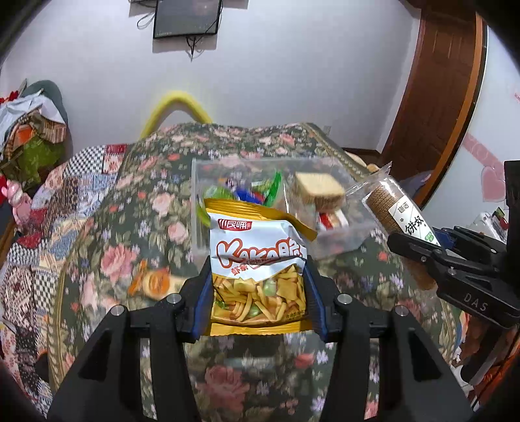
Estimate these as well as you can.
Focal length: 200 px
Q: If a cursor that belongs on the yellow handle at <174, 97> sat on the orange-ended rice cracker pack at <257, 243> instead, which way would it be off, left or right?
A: Right.
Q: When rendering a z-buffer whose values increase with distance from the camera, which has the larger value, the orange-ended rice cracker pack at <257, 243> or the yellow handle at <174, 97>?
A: The yellow handle.
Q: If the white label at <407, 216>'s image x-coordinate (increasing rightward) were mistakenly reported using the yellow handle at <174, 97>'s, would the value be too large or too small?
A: Too small.
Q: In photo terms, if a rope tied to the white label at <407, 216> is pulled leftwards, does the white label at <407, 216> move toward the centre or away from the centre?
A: Toward the centre.
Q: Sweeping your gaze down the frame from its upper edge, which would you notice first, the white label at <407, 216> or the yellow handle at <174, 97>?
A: The yellow handle.
